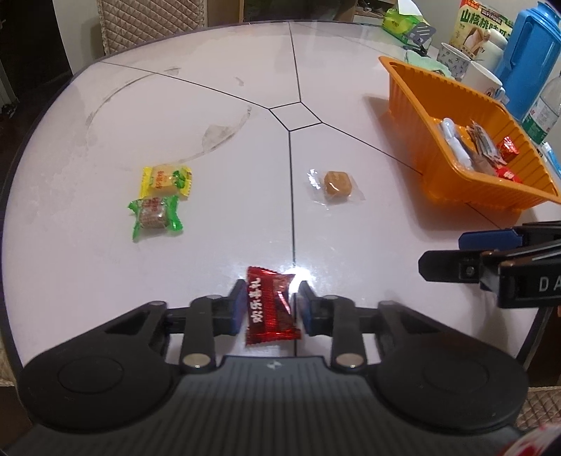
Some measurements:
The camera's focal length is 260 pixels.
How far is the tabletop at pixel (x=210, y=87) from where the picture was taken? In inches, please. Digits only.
11.6

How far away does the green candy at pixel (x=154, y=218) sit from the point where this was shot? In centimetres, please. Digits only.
17.8

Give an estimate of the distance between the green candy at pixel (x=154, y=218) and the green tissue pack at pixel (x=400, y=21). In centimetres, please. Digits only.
78.8

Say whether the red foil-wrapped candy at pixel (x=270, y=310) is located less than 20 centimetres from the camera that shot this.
yes

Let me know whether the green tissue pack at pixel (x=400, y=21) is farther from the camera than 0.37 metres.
yes

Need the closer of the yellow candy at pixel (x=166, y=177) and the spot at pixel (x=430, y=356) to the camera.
spot at pixel (x=430, y=356)

